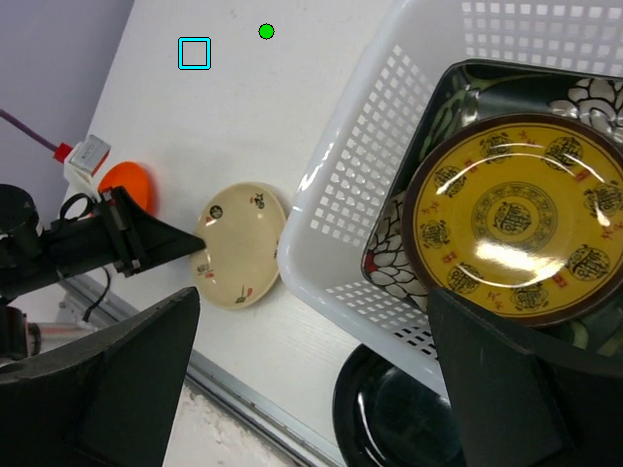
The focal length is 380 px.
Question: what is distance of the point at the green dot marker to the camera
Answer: 52 cm

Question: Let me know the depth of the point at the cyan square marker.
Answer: 59 cm

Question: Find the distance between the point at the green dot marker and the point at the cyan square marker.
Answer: 14 cm

